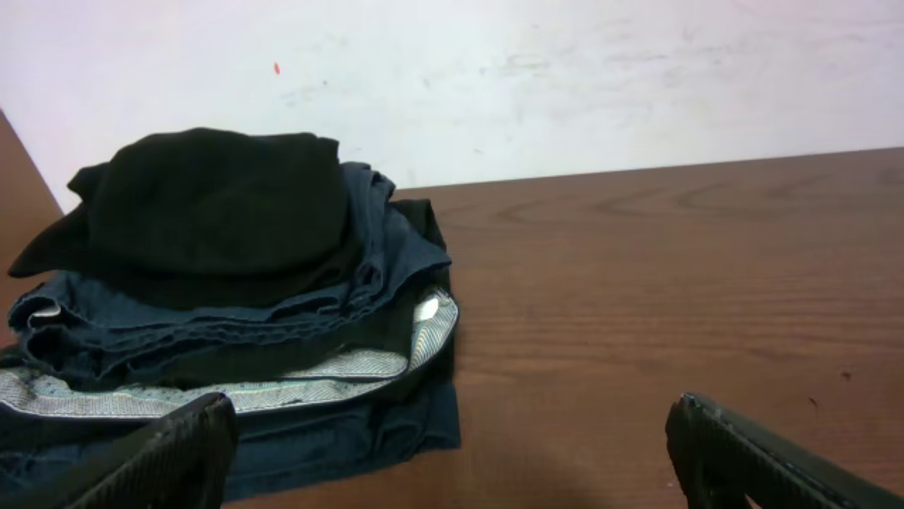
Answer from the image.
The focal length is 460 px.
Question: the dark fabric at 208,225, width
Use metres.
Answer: 0.183 m

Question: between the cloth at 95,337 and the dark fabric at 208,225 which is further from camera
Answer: the dark fabric

